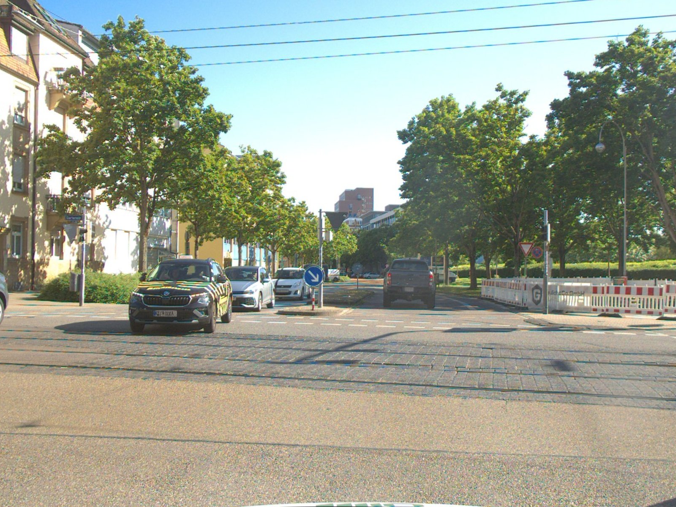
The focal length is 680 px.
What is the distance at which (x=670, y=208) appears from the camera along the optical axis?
108 ft

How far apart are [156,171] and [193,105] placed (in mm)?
5989

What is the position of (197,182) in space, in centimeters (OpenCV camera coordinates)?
(-786, -381, 3820)

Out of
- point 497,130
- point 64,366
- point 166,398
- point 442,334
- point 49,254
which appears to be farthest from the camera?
point 497,130

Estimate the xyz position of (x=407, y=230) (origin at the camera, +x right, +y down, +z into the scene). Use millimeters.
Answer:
(6289, -1941, 61507)

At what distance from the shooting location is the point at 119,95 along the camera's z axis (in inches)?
1208

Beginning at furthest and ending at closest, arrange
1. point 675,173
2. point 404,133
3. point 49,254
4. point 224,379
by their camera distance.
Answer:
point 404,133 > point 49,254 > point 675,173 > point 224,379

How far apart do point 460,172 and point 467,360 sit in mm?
31508

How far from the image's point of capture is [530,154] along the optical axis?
37.1 metres

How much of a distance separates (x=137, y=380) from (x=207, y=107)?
2868 cm

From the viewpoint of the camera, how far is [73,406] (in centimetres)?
673

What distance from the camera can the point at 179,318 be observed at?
13.9 metres

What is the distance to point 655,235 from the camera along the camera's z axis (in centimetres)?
5080

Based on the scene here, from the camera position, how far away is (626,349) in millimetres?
12237

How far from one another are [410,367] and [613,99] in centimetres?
2802

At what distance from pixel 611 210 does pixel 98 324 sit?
40.0m

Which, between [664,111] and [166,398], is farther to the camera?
[664,111]

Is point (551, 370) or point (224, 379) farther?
point (551, 370)

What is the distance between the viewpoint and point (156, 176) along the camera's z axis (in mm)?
36798

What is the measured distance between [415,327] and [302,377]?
8.37 metres

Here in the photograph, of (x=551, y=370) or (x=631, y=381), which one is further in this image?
(x=551, y=370)

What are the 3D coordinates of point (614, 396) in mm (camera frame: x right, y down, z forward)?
(3054, 1501, 7564)

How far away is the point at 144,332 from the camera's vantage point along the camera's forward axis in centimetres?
1424
